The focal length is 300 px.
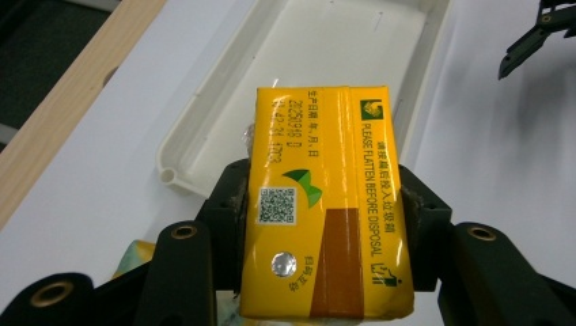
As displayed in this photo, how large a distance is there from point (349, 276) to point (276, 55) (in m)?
0.319

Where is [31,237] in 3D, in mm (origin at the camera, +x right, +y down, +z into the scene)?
(-248, 72, 283)

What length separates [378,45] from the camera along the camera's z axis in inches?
13.28

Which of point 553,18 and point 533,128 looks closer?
point 553,18

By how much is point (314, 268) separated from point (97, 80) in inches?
16.88

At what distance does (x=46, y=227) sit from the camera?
28.6 cm

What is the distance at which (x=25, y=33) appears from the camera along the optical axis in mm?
1373

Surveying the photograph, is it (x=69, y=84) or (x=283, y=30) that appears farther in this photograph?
(x=69, y=84)

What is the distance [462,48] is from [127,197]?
39.3 cm

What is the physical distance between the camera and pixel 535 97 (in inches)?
11.78

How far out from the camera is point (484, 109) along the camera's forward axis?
0.299 m

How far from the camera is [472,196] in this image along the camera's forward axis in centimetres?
26.7

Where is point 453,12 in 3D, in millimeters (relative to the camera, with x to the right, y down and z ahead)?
(196, -179, 348)

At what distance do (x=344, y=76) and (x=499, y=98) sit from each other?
16.0 centimetres

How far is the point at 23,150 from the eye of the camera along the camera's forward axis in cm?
34.9

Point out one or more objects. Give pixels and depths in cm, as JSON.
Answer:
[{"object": "yellow drink carton", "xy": [326, 204], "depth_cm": 7.0}]

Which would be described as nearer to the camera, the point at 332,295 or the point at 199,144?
the point at 332,295

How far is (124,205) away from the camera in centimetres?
28.9
